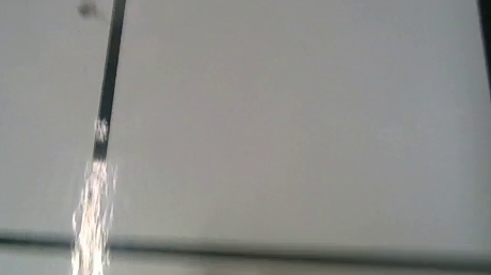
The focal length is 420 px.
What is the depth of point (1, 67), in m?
0.13
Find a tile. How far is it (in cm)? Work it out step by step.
Pixel: (302, 98)
Endpoints: (114, 112), (486, 81)
Span in the image = √((486 − 114)² + (112 − 81)²) = 373 px
Physical span ≈ 9.6 cm
Depth = focal length × physical span / span in the image = 420 × 9.6 / 373 = 10.8 cm
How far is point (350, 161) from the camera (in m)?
0.10
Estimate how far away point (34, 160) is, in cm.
11.9
